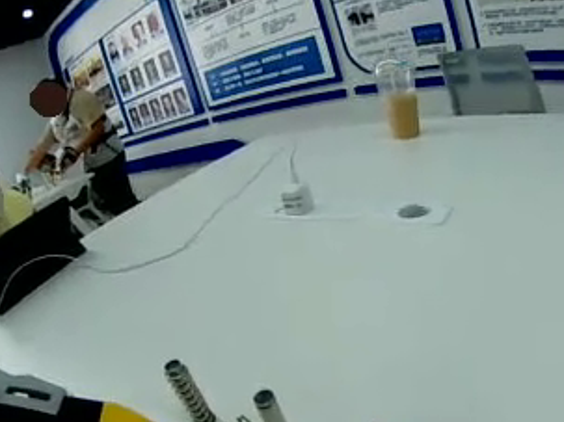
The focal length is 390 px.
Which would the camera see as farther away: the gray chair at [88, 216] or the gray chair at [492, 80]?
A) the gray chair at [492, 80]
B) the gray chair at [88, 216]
B)

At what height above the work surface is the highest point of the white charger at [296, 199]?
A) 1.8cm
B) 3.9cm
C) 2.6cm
B)

